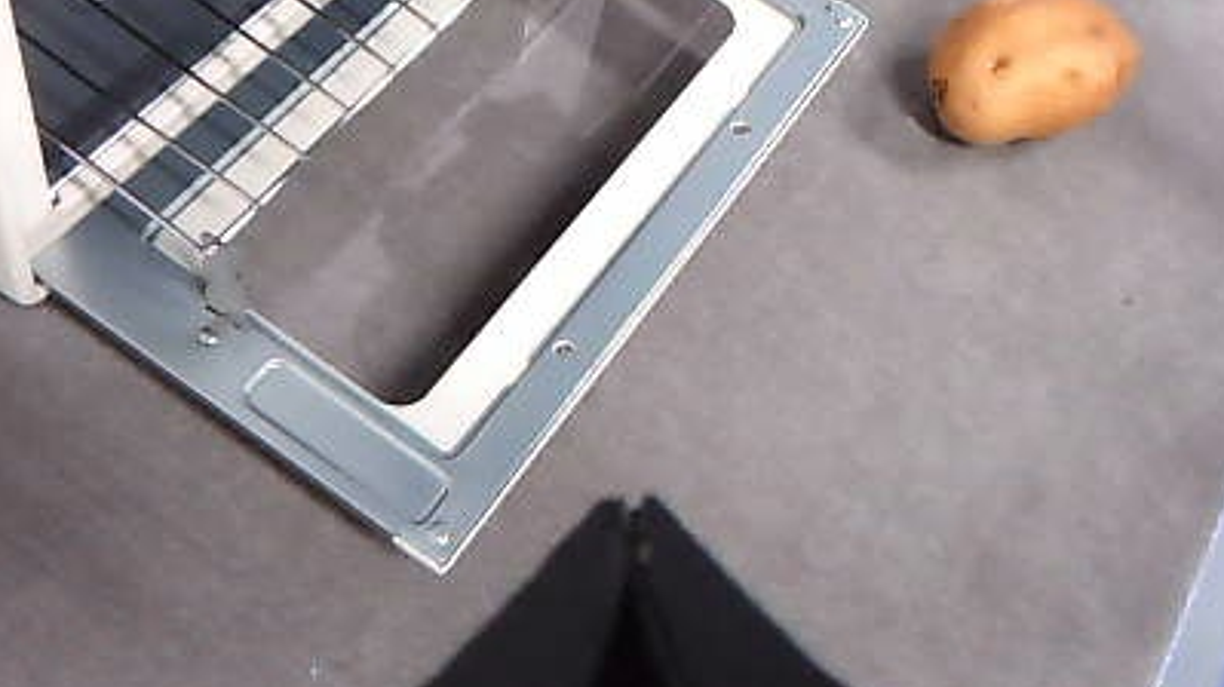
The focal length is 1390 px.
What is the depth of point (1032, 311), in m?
0.578
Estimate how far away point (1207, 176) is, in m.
0.636
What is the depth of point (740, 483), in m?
0.508
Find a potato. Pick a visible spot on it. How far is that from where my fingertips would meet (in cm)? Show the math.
Where the fingertips would meet: at (638, 599), depth ≈ 12.3 cm
Potato: at (1023, 65), depth ≈ 57.2 cm
Forward = object depth - fingertip depth = 57.2 - 12.3 = 44.9 cm
Right of the fingertips ≈ 16.1 cm
Down from the fingertips ≈ -11.2 cm
Straight-line distance = sqrt(forward^2 + right^2 + down^2) = sqrt(44.9^2 + 16.1^2 + (-11.2)^2) = 49.0 cm
